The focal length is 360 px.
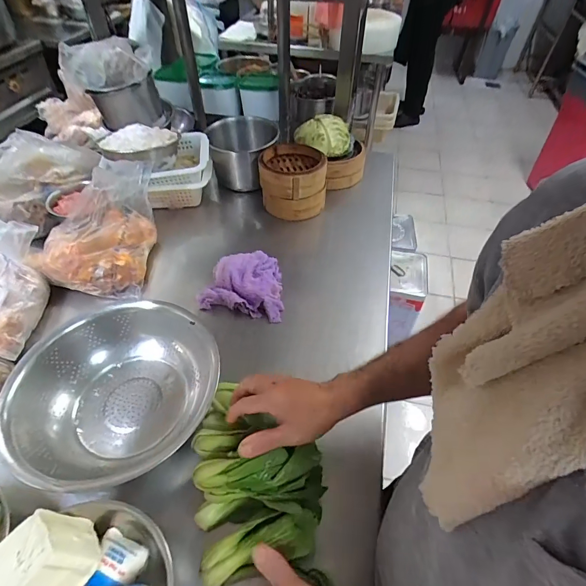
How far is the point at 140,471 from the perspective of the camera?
0.39m

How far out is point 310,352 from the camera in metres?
0.61

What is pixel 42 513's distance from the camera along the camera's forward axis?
33.4cm

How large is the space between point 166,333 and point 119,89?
58.2 cm

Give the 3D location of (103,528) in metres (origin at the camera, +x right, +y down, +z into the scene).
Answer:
(-0.206, 0.256, 0.387)

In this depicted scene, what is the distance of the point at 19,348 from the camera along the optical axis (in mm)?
539

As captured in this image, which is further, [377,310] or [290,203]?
[290,203]

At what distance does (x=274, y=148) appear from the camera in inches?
32.13

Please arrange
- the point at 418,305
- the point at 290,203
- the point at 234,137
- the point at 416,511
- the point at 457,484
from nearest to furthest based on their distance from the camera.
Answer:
1. the point at 457,484
2. the point at 416,511
3. the point at 290,203
4. the point at 234,137
5. the point at 418,305

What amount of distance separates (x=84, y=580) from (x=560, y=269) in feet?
1.54

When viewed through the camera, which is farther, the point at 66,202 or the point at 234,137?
the point at 234,137

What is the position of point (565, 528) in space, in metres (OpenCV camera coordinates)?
(0.129, 0.112, 0.170)

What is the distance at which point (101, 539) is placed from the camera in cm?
38.1

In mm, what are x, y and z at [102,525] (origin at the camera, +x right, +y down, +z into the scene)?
(-207, 253, 388)

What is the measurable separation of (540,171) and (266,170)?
2.29 metres

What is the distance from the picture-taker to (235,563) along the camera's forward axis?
36.5 cm

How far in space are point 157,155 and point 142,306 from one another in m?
0.36

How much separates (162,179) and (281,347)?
0.45m

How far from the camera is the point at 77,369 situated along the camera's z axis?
0.53 meters

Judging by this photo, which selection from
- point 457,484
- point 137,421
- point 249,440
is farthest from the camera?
point 137,421

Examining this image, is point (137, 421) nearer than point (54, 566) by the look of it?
No

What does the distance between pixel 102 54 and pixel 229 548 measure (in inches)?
35.67

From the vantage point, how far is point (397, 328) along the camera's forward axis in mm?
1411
